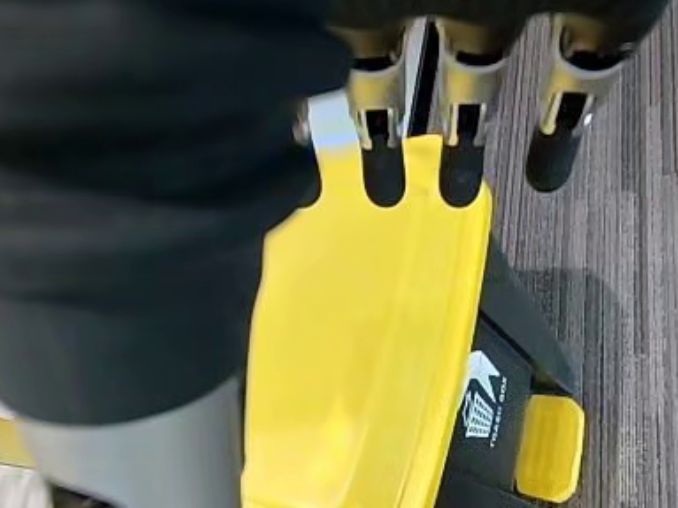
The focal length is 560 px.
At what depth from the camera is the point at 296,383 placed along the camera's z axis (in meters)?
0.362

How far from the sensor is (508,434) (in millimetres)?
461

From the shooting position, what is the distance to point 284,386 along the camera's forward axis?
0.367 metres

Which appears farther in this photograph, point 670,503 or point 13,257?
point 670,503

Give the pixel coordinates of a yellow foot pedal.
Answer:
(553, 450)

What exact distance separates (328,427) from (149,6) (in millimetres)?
314

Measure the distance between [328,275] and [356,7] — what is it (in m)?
0.322

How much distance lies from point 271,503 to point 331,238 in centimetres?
18.1

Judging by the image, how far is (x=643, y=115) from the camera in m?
0.758

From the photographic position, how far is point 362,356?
342 mm

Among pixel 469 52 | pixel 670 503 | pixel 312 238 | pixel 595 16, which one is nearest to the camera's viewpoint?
pixel 595 16

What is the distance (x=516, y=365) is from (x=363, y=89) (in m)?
0.390

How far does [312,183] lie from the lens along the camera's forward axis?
6.5 centimetres

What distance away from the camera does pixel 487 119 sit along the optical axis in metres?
0.159

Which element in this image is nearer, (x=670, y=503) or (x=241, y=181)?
(x=241, y=181)

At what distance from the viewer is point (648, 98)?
765mm

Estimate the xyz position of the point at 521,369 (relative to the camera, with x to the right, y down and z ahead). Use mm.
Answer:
(165, 104, 493)

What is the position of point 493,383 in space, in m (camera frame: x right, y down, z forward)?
(0.119, 0.100, 0.420)
